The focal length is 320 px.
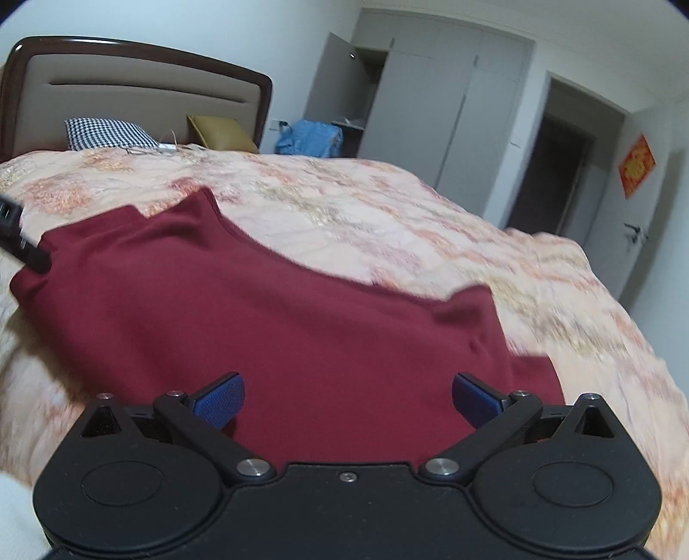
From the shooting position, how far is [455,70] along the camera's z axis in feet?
7.44

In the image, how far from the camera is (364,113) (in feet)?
10.91

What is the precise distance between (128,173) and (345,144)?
2.79m

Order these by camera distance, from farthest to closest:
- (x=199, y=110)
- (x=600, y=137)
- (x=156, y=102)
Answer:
(x=600, y=137) → (x=199, y=110) → (x=156, y=102)

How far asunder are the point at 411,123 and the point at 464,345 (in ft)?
9.48

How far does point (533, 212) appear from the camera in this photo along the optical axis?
11.671ft

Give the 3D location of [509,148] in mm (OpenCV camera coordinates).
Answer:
(1389, -1291, 2329)

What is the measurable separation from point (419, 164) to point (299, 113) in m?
1.19

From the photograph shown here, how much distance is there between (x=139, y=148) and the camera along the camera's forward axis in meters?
0.75

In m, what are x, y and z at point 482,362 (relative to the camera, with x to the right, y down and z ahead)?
(0.109, 0.052, 0.245)

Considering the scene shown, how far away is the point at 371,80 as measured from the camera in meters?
3.14

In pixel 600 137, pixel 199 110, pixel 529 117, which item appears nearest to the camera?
pixel 199 110

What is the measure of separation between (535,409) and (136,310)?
25.0 cm

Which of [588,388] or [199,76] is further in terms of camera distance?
[199,76]

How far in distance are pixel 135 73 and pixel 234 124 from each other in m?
0.73

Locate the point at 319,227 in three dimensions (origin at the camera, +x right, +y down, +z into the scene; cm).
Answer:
(-5.2, -12.4, 55.7)

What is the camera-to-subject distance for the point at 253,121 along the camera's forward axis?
192.9 centimetres

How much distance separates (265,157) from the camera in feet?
4.10

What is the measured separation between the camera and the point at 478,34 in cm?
203.8

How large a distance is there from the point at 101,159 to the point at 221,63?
1.41 meters

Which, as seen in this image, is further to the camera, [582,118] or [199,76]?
[582,118]

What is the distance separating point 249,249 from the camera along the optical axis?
0.36 m
